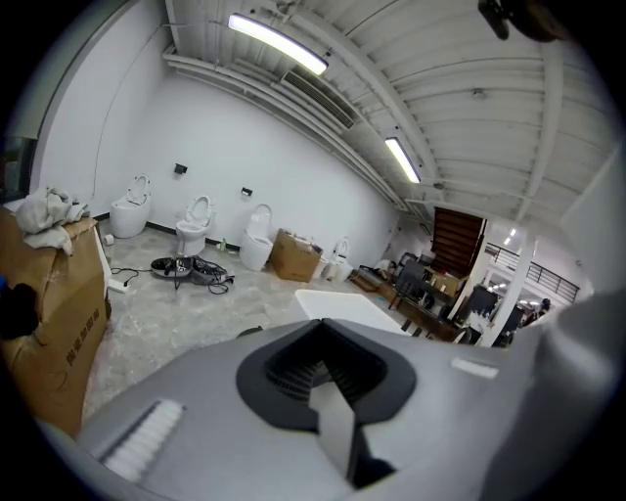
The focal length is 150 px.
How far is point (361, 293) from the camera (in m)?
3.104
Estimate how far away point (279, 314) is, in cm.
142.4
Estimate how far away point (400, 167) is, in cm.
269.6
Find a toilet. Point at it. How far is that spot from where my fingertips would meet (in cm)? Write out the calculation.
Where the fingertips would meet: pixel (326, 317), depth ≈ 11.0 cm
Toilet: pixel (255, 250), depth ≈ 199.9 cm
Ahead = object depth − fingertip depth = 199.9 − 11.0 = 188.9 cm
Right of the fingertips ≈ -86.7 cm
Down from the fingertips ≈ -4.6 cm
Straight-line distance = √(ahead² + right² + down²) = √(188.9² + (-86.7)² + (-4.6)²) = 207.9 cm
